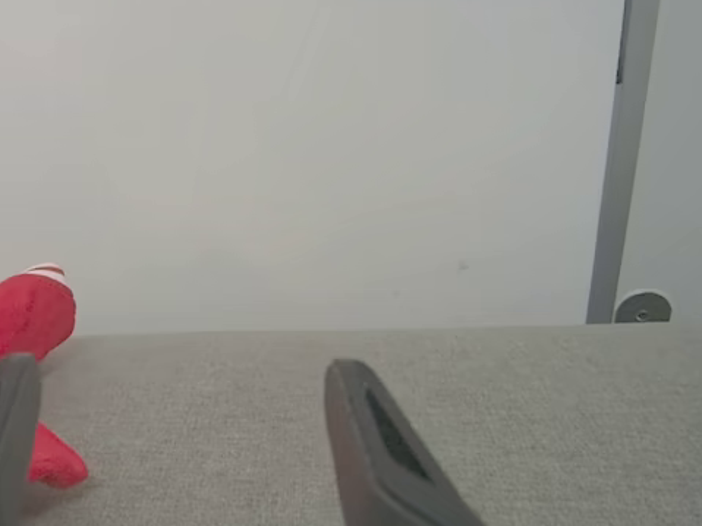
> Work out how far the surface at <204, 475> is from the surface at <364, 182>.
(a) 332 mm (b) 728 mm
(a)
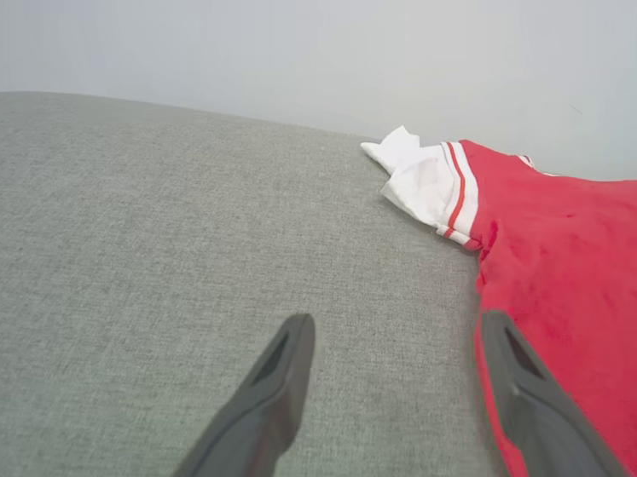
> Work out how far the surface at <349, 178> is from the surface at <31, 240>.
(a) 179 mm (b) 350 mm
(a)
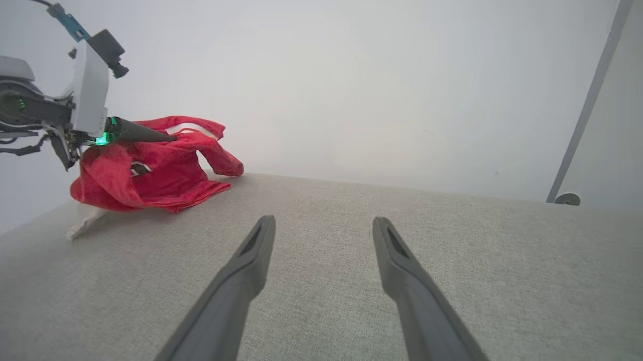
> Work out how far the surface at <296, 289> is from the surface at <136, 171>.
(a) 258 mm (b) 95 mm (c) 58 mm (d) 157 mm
(a)
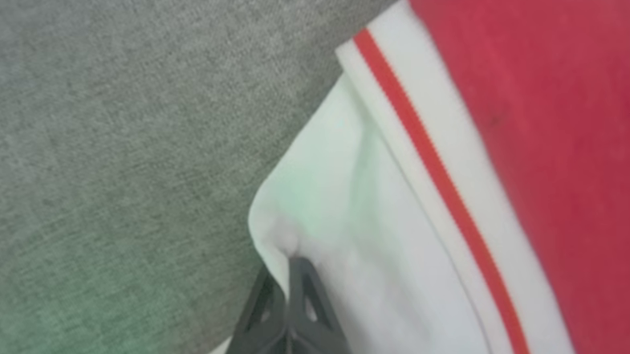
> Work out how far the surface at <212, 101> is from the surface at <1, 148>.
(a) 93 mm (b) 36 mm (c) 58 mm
(c)
